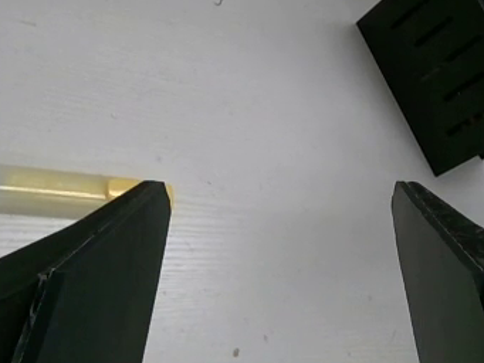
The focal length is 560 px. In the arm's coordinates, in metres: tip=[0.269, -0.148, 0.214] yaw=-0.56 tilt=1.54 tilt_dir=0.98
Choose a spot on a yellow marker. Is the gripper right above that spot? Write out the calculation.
Yellow marker: at (56, 190)
Where the gripper would land: (58, 357)
Offset right in the image ~ -0.025 m
Offset up in the image ~ 0.086 m
Image right, in the arm's axes = (cos(yaw), sin(yaw)) = (cos(-0.56), sin(-0.56)) = (0.847, -0.531)
Image up, in the arm's axes = (-sin(yaw), cos(yaw)) = (0.531, 0.847)
Move = offset right * image right + offset up * image up = -0.025 * (0.847, -0.531) + 0.086 * (0.531, 0.847) = (0.024, 0.086) m
Target = tip + move = (0.269, -0.148) + (0.024, 0.086) = (0.293, -0.062) m
Distance to move = sqrt(0.024**2 + 0.086**2) = 0.089 m
Lined up (within 0.02 m)? 0.089 >= 0.02, so no
